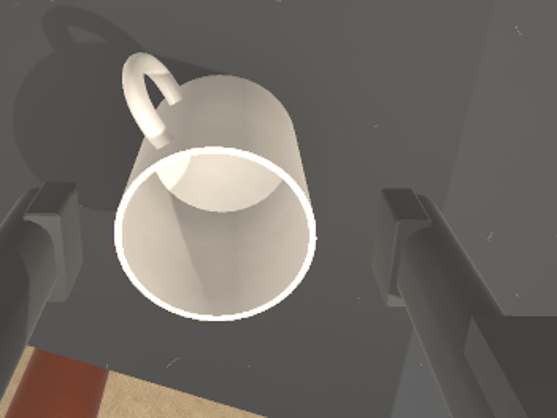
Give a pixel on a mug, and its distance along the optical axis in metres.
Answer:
[213, 204], 0.388 metres

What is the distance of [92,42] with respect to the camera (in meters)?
0.338

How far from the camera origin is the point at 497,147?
1.262 ft

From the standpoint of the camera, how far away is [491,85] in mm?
365

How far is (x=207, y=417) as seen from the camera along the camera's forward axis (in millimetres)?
874

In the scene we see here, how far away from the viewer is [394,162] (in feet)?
1.266

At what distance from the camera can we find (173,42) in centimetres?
34.1
